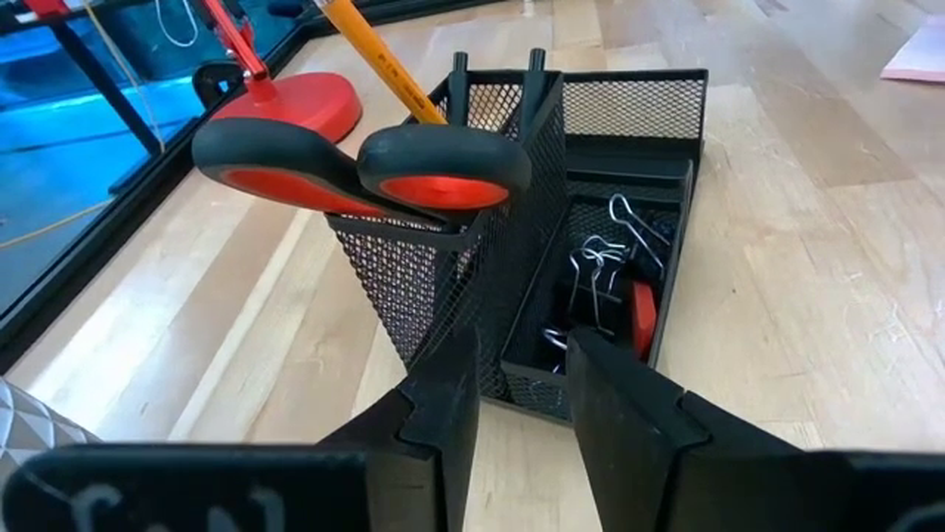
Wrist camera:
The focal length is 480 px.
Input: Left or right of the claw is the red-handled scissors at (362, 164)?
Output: Pretty sure it's left.
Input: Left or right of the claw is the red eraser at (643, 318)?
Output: Pretty sure it's right.
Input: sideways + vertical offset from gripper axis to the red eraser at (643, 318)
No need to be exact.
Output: It's 6 cm right and 3 cm down.
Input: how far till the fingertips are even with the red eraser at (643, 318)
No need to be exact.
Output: 8 cm.
